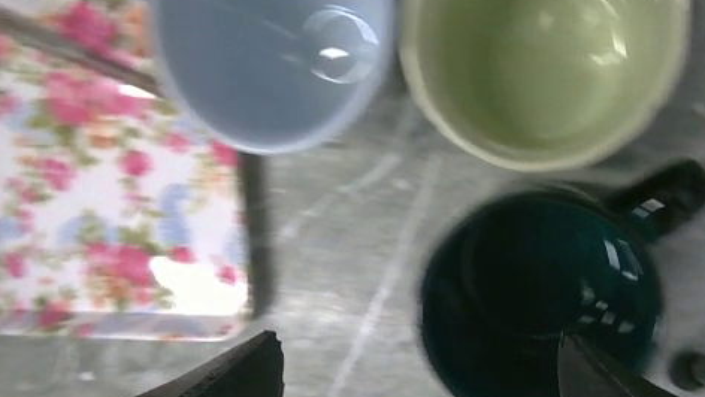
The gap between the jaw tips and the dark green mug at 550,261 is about 14 centimetres.
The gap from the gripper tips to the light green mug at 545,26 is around 18 centimetres.
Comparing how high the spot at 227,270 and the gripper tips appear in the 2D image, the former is higher.
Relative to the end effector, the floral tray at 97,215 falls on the left.
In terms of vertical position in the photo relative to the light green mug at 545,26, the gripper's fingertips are further down.
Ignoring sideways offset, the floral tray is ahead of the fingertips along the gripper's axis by 15 centimetres.
